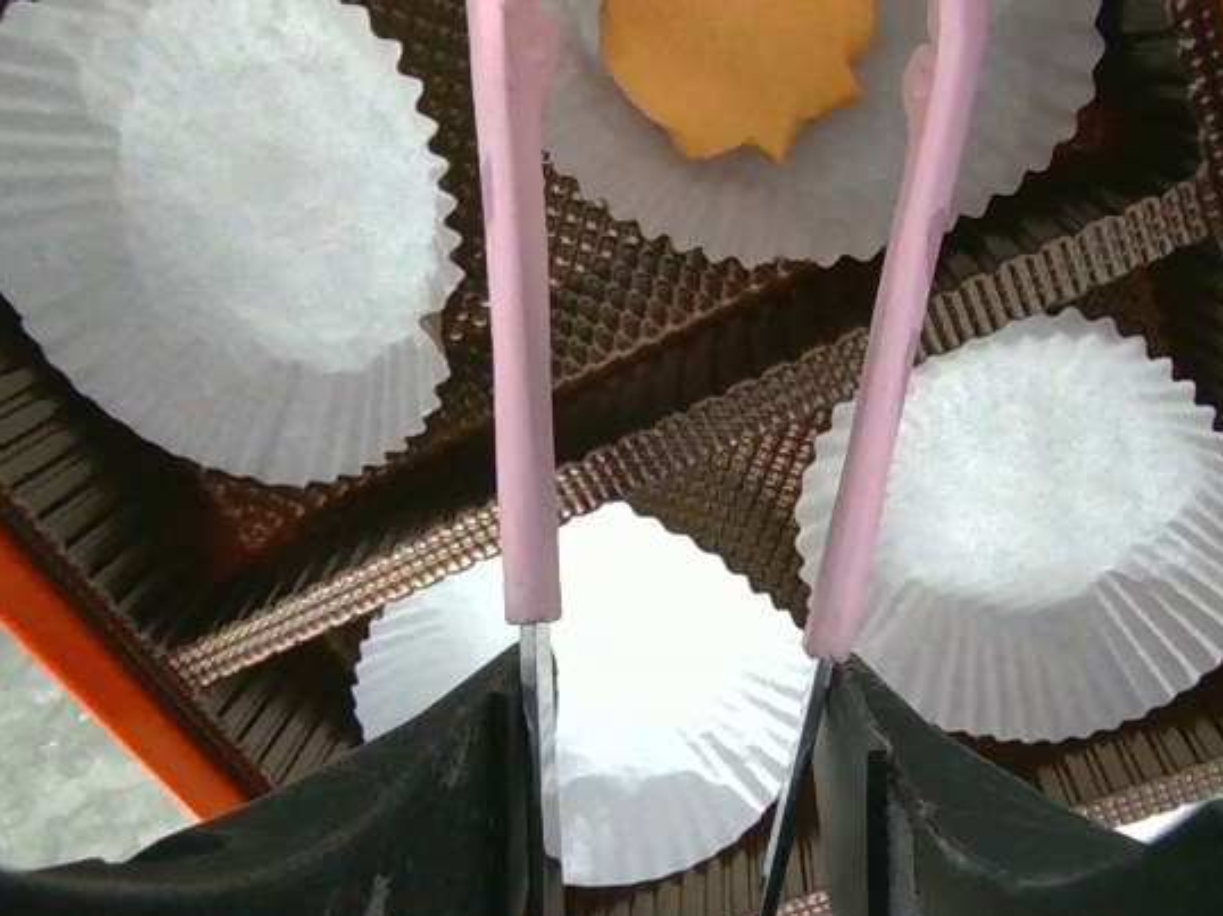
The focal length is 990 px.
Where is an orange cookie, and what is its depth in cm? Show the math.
Pixel: (728, 67)
Endpoints: (614, 80), (855, 80)
Size in pixels = 855 − 614 = 241 px
Actual size ≈ 3.6 cm
Depth = focal length × actual size ÷ size in pixels = 990 × 3.6 ÷ 241 = 14.8 cm
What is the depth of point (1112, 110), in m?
0.15
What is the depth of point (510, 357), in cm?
12.1
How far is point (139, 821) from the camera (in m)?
0.26
